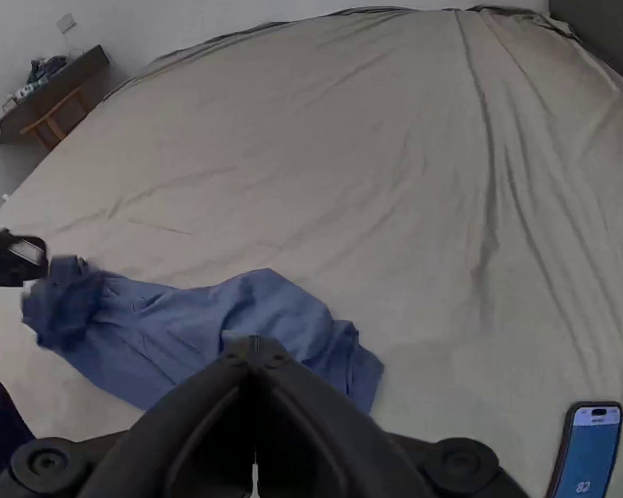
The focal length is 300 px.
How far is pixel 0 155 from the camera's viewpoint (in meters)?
1.279

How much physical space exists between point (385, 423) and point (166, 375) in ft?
0.708

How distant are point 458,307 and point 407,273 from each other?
64mm

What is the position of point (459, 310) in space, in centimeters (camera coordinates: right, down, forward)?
(14.5, 6.2, 27.2)

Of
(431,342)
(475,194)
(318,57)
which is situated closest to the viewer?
(431,342)

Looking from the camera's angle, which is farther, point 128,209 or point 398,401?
point 128,209

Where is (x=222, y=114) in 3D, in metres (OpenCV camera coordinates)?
(-0.195, -0.303, 0.608)

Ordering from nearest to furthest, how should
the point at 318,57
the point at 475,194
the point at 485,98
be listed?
1. the point at 475,194
2. the point at 485,98
3. the point at 318,57

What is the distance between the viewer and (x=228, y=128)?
0.558m

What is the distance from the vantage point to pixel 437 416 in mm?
222

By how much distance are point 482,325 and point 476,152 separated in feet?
0.830

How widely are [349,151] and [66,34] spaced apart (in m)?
2.025

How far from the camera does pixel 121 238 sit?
42.7 centimetres

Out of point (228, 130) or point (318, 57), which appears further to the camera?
point (318, 57)

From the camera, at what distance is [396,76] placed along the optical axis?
21.94 inches

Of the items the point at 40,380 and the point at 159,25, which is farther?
the point at 159,25

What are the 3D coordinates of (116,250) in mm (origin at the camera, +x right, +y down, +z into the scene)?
(-308, 9, 411)

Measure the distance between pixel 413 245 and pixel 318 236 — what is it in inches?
4.34

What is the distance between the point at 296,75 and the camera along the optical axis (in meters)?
0.653

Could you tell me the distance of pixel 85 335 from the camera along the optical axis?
0.305m

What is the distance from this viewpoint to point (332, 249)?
0.343 m

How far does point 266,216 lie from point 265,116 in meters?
0.276

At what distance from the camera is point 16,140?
1.355m
